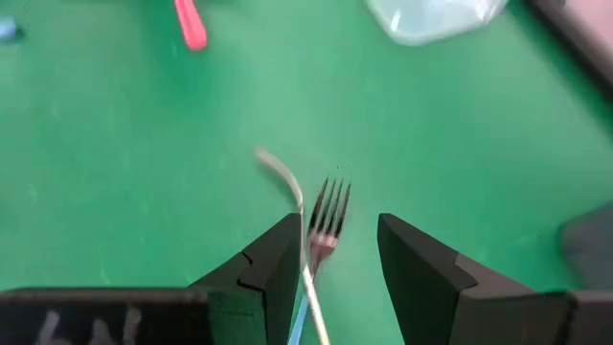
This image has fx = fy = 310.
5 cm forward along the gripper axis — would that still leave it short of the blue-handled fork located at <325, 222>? Yes
